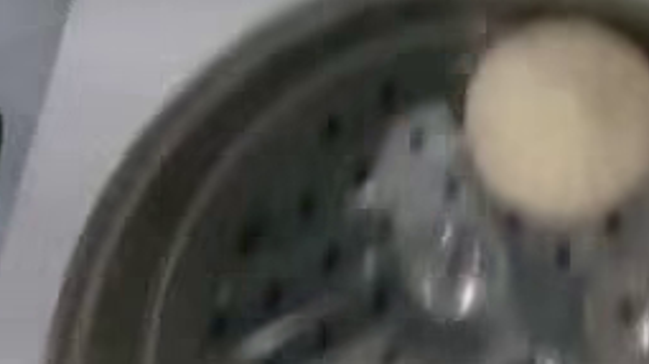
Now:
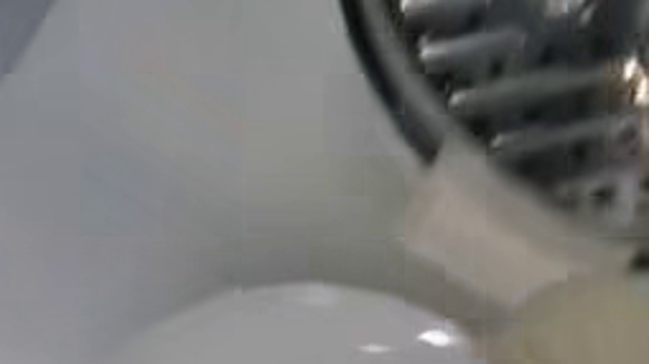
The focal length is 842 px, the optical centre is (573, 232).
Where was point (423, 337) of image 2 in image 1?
out of view
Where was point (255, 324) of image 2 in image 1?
out of view
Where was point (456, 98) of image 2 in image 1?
out of view
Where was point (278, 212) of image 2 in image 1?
out of view
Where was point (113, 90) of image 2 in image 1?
out of view
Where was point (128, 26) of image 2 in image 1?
out of view
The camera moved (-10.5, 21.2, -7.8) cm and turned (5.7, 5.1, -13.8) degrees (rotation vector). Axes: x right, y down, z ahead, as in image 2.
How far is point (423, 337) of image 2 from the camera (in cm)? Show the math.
Same point in image 1: out of view, so can't triangulate
Depth by eye ≈ 48.9 cm
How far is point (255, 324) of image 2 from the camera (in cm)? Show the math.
Same point in image 1: out of view, so can't triangulate
Depth by eye ≈ 47.0 cm
